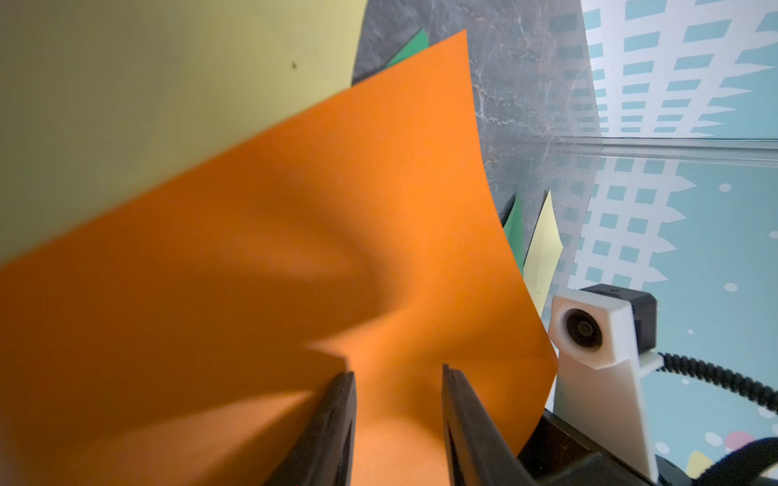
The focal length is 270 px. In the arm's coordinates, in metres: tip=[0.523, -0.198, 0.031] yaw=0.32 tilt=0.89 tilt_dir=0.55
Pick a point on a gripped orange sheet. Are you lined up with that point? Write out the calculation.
Gripped orange sheet: pixel (320, 255)
Where the gripper would land if lowered vertically: (366, 371)
Offset right in the image ≈ -0.017 m
Offset up in the image ≈ 0.048 m
Image right, in the arm's axes = (cos(yaw), sin(yaw)) = (cos(0.32), sin(0.32)) = (0.949, 0.315)
Image up, in the arm's axes = (-sin(yaw), cos(yaw)) = (-0.315, 0.949)
Move = offset right * image right + offset up * image up = -0.017 * (0.949, 0.315) + 0.048 * (-0.315, 0.949) = (-0.031, 0.040) m
Goal = tip + move = (0.523, -0.198) + (-0.031, 0.040) = (0.492, -0.158) m
Distance to move = sqrt((-0.031)^2 + 0.040^2) = 0.051 m
Lined up (within 0.02 m)? 0.051 >= 0.02, so no
